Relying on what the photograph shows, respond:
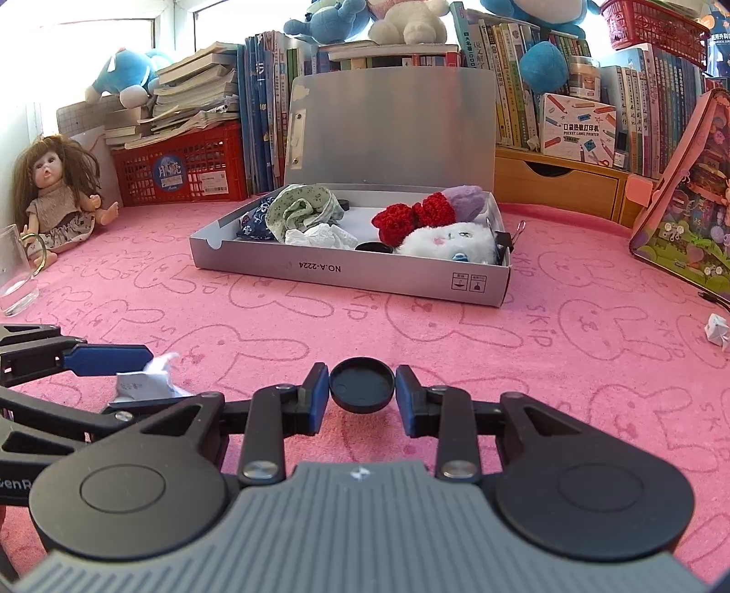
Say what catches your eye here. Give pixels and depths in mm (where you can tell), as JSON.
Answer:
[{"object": "doll", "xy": [57, 191]}, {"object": "box", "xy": [351, 273], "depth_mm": 272}, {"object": "small paper scrap", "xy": [719, 325]}, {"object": "glass", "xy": [16, 273]}, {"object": "black cap", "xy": [363, 383], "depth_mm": 155}]

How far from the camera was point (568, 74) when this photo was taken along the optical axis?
0.35m

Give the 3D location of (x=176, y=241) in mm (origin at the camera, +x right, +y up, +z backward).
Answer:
(-247, 66, -404)

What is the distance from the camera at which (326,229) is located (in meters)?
0.32

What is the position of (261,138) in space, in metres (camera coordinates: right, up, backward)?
(-0.170, 0.258, -0.520)

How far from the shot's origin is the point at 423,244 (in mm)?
267

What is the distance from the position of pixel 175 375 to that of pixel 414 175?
389mm

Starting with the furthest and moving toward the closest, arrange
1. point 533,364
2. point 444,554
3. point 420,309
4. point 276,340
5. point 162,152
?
1. point 162,152
2. point 420,309
3. point 276,340
4. point 533,364
5. point 444,554

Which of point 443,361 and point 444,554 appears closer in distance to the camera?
point 444,554

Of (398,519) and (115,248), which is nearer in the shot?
(398,519)

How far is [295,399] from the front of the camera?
0.10 metres

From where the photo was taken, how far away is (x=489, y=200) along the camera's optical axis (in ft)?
1.32

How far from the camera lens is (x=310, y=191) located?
1.149ft

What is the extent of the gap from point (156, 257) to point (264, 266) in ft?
0.59

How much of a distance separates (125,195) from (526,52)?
0.85 metres

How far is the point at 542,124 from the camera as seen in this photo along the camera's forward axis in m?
0.41

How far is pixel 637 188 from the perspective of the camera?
1.038 feet

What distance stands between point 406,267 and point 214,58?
494 mm
